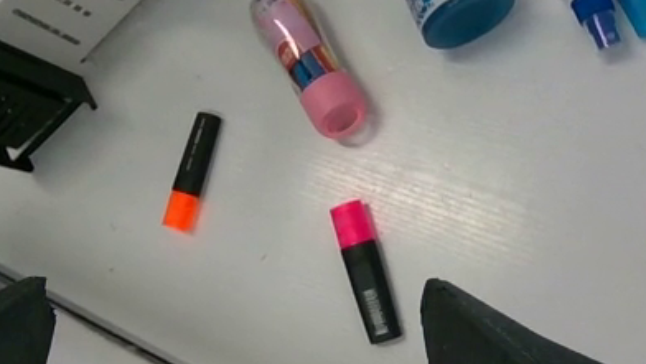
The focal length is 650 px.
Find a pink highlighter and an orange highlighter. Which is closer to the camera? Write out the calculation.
Pink highlighter: pixel (365, 269), depth ≈ 46.9 cm
Orange highlighter: pixel (191, 168), depth ≈ 55.6 cm
Compare the depths: 46.9 < 55.6
Answer: pink highlighter
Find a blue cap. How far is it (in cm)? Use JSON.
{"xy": [595, 12], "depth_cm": 41.0}
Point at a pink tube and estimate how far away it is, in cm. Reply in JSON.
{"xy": [312, 63], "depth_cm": 48.5}
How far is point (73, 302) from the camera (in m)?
0.622
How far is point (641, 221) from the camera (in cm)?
40.1
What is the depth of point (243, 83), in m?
0.560
